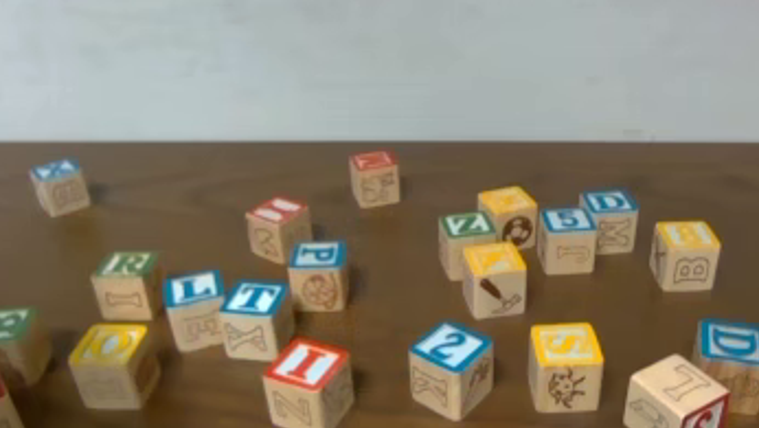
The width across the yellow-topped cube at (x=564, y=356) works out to 0.032 metres.
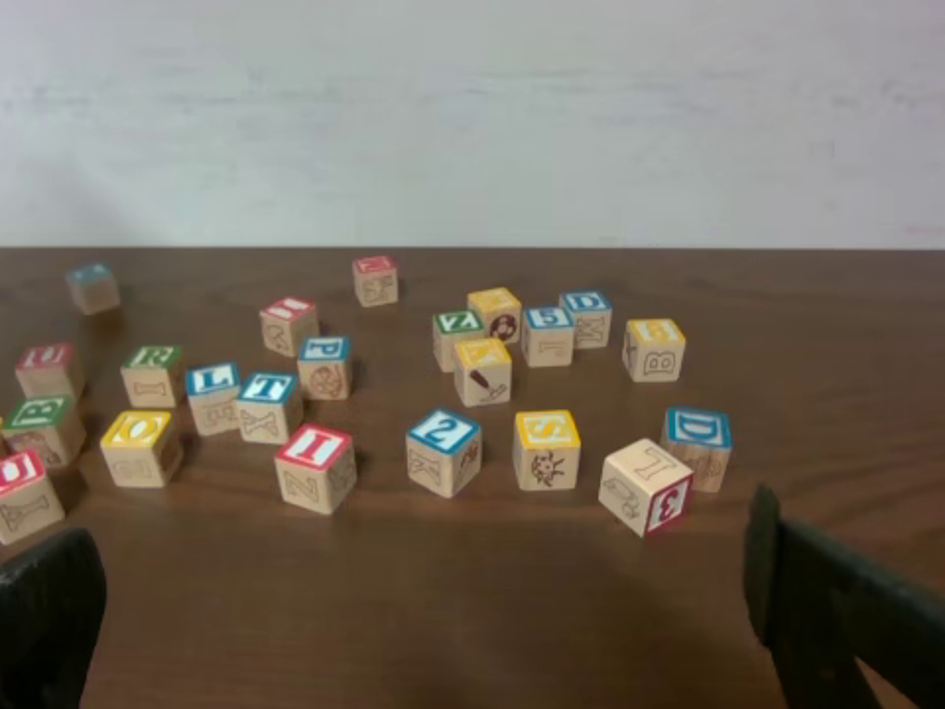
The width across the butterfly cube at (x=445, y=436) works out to 0.043 metres.
